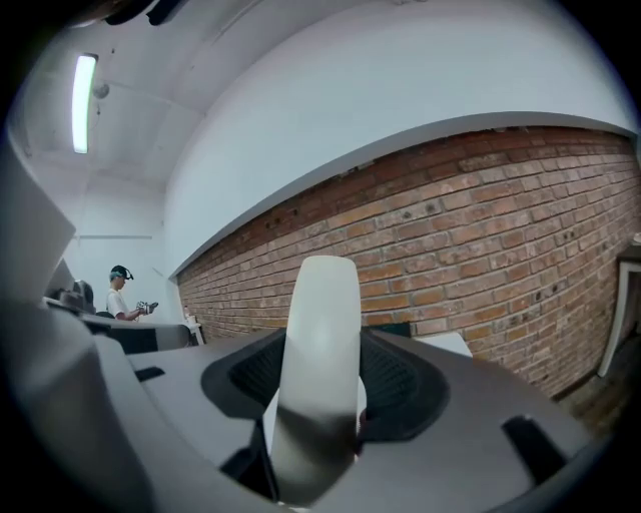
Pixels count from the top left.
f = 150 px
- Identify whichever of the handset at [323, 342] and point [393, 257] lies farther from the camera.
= point [393, 257]
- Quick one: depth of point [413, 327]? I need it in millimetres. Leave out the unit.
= 485
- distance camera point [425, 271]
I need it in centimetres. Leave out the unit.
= 46.9
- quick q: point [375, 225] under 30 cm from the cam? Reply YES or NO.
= NO
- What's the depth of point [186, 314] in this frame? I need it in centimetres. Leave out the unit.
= 158.0
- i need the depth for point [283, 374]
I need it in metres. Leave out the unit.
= 0.079
